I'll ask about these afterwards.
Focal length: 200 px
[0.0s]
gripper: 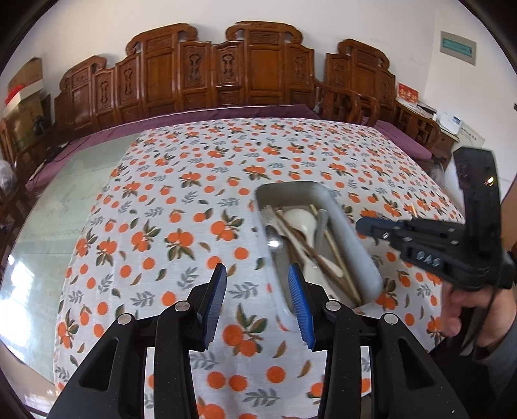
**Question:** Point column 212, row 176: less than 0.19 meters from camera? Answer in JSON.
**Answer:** {"value": false}

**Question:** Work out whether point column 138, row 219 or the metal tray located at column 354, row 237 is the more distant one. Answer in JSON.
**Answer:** {"value": "point column 138, row 219"}

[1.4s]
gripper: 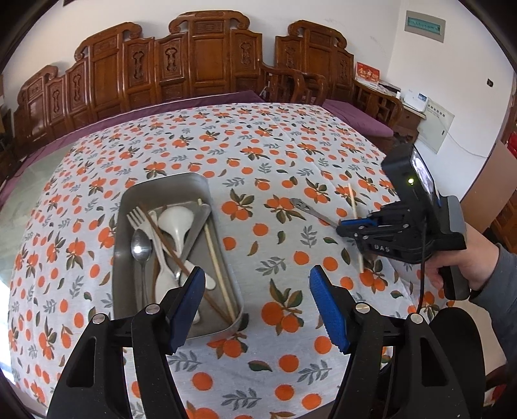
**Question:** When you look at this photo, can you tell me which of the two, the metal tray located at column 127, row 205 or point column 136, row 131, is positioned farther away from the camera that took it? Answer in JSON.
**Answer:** {"value": "point column 136, row 131"}

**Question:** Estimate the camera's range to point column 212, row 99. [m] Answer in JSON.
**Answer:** {"value_m": 0.997}

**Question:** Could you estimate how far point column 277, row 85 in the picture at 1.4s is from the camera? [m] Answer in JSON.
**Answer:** {"value_m": 0.877}

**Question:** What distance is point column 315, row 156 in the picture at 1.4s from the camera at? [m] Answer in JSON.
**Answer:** {"value_m": 0.421}

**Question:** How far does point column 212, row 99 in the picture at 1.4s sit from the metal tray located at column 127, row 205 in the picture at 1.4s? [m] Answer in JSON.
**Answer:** {"value_m": 1.034}

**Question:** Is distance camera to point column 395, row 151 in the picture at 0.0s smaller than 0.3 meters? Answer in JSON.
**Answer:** {"value": false}

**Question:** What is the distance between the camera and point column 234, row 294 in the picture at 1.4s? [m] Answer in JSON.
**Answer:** {"value_m": 0.209}

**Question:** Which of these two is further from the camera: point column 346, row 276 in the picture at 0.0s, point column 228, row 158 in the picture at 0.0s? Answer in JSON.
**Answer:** {"value": "point column 228, row 158 in the picture at 0.0s"}

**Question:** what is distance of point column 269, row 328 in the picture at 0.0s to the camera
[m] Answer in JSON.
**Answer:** {"value_m": 0.208}

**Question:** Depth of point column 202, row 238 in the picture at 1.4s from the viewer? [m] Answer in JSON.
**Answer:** {"value_m": 0.253}

